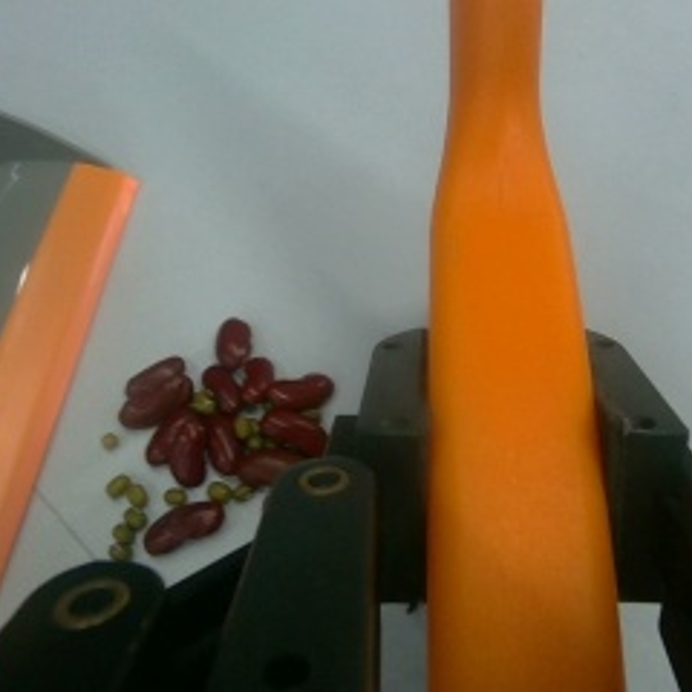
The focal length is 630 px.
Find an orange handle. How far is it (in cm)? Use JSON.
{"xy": [526, 630], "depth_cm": 6.9}
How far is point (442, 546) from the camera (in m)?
0.08
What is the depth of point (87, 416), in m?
0.15
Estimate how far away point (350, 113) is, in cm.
19.6
